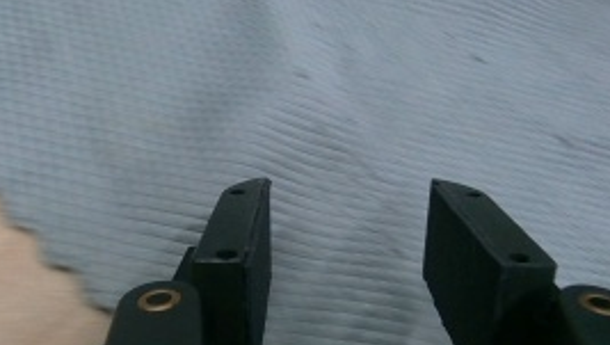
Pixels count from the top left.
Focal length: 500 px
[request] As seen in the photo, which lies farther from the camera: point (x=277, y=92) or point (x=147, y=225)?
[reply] Point (x=277, y=92)
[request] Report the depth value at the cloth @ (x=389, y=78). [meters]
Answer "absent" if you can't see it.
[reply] 0.150 m
